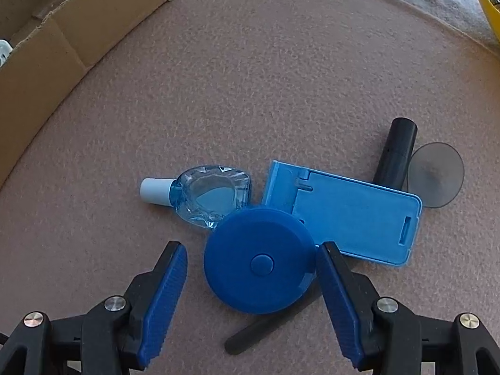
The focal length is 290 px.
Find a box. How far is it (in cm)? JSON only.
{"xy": [72, 1], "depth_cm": 12.7}
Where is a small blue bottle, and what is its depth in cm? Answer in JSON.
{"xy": [205, 193], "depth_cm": 13.8}
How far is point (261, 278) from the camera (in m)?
0.119
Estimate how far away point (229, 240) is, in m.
0.120
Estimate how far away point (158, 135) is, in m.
0.162
